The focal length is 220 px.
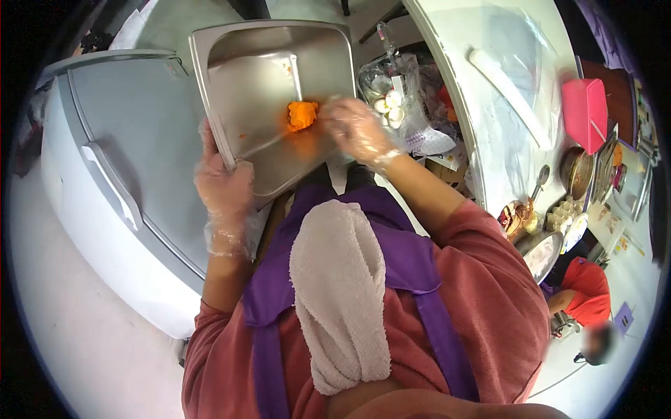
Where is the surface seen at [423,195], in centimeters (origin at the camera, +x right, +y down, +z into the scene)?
(13.2, -3.1, 32.2)

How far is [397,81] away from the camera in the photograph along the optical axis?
1.620 ft

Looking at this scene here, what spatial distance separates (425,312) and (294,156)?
431mm

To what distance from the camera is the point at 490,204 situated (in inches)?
17.71

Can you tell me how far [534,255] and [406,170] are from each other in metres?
0.649

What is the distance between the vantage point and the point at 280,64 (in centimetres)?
37.5

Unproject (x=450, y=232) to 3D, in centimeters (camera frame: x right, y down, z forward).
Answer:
(17.1, 2.7, 30.0)

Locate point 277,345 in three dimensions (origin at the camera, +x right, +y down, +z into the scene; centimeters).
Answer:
(-5.3, 11.2, 15.3)

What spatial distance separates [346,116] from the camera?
0.986ft

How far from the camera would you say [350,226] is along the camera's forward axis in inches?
7.43

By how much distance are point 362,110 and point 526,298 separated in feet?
1.095

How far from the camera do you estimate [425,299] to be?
6.73 inches

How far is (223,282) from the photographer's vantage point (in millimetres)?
247

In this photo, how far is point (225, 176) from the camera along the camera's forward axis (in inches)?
8.53

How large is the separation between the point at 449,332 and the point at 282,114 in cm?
49.4

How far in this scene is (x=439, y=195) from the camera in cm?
31.7

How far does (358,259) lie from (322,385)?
10.2cm
